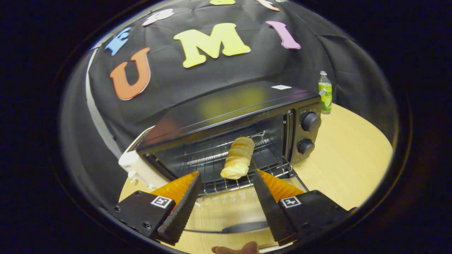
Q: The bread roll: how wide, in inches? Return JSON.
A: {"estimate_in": 1.6}
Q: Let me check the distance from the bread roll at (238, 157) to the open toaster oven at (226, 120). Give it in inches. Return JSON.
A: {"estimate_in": 3.3}
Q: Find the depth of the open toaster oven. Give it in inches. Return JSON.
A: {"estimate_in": 5.2}
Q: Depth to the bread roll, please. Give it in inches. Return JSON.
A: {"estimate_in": 7.0}
